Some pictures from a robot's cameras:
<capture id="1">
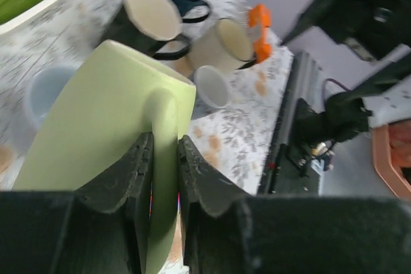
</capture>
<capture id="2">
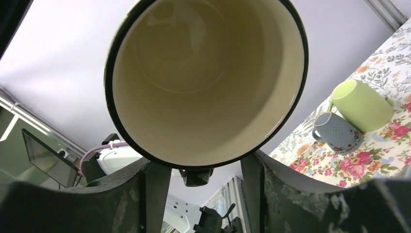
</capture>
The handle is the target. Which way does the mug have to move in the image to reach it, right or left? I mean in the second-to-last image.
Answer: Left.
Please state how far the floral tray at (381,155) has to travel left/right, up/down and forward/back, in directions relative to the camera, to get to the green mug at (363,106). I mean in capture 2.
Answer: Left 0.012 meters, up 0.096 meters, forward 0.031 meters.
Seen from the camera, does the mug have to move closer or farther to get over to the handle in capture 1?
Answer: Closer.
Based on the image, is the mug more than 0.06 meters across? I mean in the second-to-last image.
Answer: Yes.
